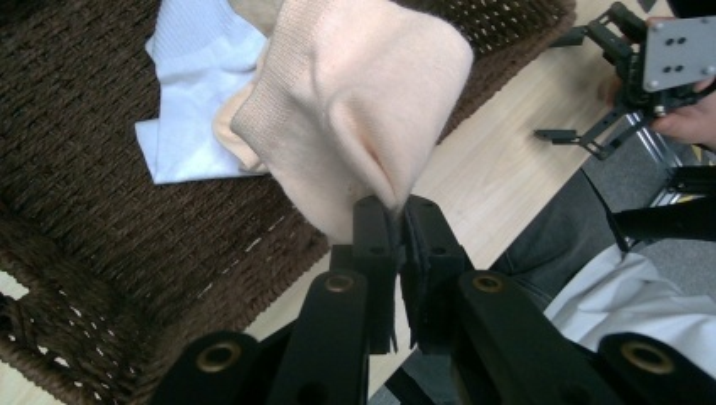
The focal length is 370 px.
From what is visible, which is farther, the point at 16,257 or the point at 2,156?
the point at 2,156

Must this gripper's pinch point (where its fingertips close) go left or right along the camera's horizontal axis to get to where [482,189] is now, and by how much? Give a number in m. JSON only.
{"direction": "right", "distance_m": 0.119}

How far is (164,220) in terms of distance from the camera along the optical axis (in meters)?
0.289

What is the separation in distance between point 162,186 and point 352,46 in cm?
23.1

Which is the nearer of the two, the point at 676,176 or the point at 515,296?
the point at 515,296

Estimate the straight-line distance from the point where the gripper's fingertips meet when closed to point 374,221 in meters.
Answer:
0.019

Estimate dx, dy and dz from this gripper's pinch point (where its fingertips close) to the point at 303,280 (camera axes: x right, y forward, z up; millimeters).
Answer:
(-59, 218, -63)

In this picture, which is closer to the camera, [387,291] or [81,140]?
[387,291]

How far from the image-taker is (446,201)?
0.368 meters

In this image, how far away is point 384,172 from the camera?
11.3cm

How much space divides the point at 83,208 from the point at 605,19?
19.82 inches

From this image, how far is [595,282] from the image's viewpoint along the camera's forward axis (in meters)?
0.508

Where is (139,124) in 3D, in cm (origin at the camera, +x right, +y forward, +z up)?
(-16.2, 26.8, 5.8)

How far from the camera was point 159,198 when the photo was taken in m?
0.287

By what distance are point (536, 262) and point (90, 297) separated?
1.700 feet

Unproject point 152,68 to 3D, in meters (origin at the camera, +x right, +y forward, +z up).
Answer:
(-0.158, 0.280, 0.104)

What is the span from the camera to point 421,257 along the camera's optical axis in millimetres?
82

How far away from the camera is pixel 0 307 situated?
182 millimetres

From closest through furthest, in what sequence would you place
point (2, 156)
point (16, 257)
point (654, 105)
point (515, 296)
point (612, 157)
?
1. point (515, 296)
2. point (16, 257)
3. point (2, 156)
4. point (654, 105)
5. point (612, 157)

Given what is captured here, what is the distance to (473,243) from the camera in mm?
381

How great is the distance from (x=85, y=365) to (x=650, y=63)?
0.454 metres

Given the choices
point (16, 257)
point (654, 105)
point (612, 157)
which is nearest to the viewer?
point (16, 257)

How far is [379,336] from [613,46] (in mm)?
395

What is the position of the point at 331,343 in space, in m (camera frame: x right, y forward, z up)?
(-0.004, 0.057, -0.022)

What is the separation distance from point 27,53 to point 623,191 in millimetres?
1614

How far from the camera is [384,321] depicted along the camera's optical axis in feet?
0.267

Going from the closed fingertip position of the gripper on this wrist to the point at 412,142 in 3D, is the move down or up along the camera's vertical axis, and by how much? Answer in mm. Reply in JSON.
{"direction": "up", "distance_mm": 25}
